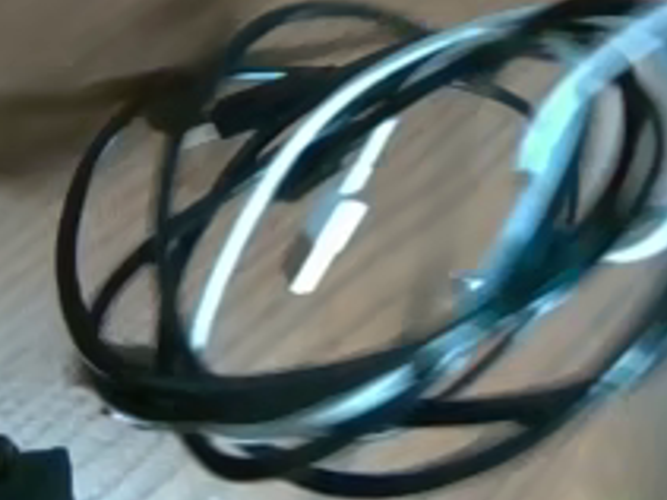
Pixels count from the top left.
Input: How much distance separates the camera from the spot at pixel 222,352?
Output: about 287 mm
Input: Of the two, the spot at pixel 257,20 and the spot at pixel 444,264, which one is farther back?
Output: the spot at pixel 444,264
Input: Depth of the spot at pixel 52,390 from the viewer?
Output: about 257 mm
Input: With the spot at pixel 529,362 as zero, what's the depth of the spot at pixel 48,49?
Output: about -120 mm
